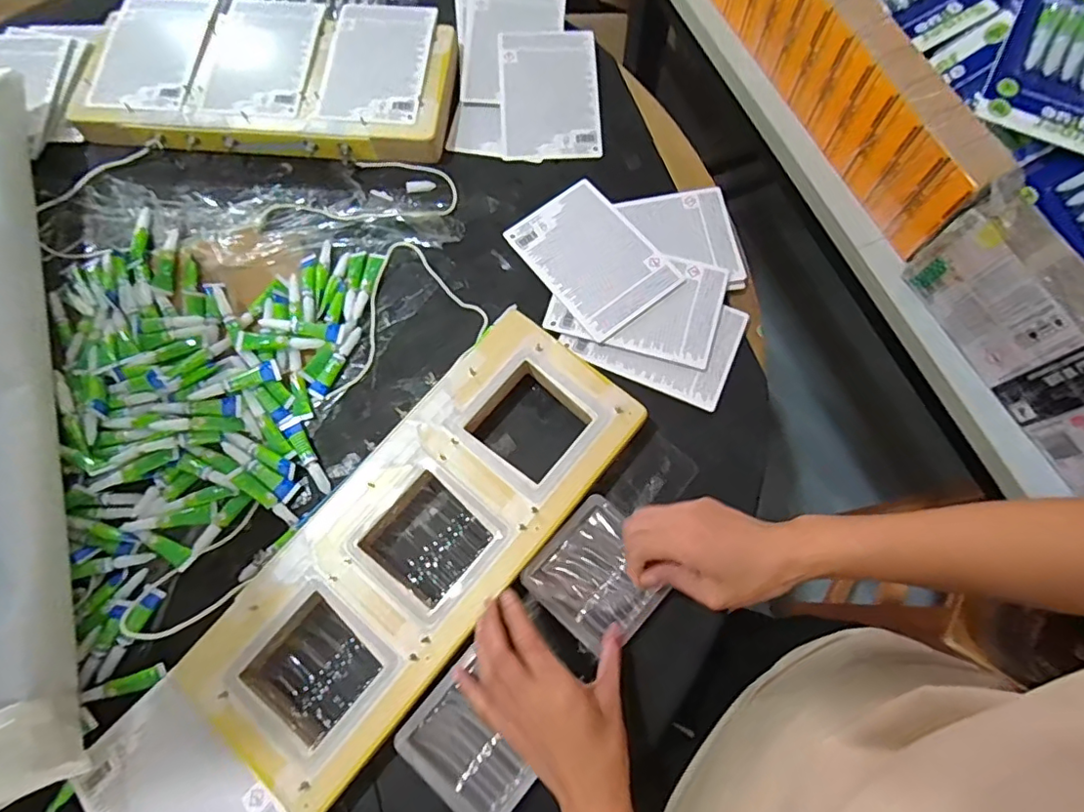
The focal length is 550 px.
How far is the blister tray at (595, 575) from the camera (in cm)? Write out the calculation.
Edge pixels: (554, 534), (645, 621)
Physical size ~ 11.0 cm
Size in the image = sqrt((645 - 554)**2 + (621 - 534)**2) = 126 px
Distance = focal length * physical size / size in the image = 550 * 11.0 / 126 = 48.0 cm
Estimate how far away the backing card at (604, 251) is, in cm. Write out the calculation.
Edge pixels: (545, 203), (642, 312)
Physical size ~ 15.6 cm
Size in the image = sqrt((642 - 545)**2 + (312 - 203)**2) = 146 px
Distance = focal length * physical size / size in the image = 550 * 15.6 / 146 = 58.8 cm
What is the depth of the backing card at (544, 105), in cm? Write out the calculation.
Edge pixels: (550, 32), (550, 160)
Physical size ~ 15.2 cm
Size in the image = 160 - 32 = 128 px
Distance = focal length * physical size / size in the image = 550 * 15.2 / 128 = 65.3 cm
